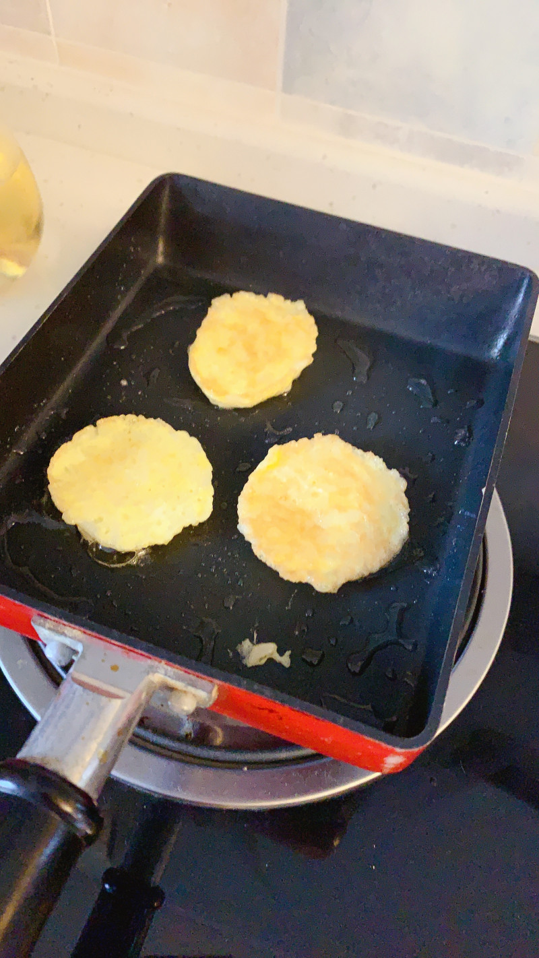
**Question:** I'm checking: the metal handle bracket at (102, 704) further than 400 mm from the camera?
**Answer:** No.

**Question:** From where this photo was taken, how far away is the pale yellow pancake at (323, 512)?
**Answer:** 347 mm.

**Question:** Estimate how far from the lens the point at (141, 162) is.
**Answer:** 444 mm.

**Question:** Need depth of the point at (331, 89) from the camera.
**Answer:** 380 mm.

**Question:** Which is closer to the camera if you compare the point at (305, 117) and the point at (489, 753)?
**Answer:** The point at (489, 753).

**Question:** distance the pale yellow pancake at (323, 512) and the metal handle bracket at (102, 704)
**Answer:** 126 mm.

